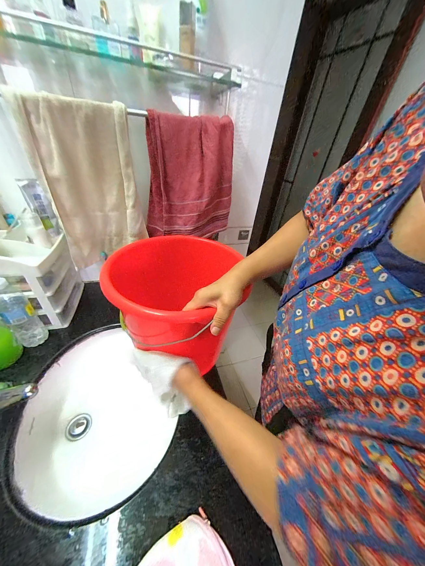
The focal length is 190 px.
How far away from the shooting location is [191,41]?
16.81 inches

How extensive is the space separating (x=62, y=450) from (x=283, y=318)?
64.8 cm

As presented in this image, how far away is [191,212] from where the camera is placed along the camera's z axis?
60.4 cm

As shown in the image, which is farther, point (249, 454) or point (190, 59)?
point (190, 59)

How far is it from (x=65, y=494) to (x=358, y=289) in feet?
2.292

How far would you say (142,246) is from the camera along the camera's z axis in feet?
1.633

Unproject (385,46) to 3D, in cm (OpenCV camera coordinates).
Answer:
(87.1, -119.2, 96.6)

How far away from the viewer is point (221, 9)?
487mm

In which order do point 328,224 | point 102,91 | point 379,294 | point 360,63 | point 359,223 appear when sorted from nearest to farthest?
point 379,294
point 359,223
point 328,224
point 102,91
point 360,63

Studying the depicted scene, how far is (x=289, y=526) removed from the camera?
0.544 feet

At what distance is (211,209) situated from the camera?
625 mm

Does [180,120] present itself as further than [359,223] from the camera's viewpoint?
Yes

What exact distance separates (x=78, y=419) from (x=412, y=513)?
2.348ft

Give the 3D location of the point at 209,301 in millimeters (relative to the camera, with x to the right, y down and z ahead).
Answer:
(-6, 31, 316)

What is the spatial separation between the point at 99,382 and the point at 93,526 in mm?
355

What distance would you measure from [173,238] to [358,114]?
147.4 cm

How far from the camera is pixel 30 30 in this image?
40.1cm

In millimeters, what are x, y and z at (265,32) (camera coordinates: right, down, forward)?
(199, -931, 713)

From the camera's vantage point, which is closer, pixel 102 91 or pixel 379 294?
pixel 379 294

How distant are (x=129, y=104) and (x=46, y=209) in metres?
0.452

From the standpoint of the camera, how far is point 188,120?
19.00 inches

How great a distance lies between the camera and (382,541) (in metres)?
0.114

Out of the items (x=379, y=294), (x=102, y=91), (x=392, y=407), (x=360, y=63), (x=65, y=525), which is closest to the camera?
(x=392, y=407)
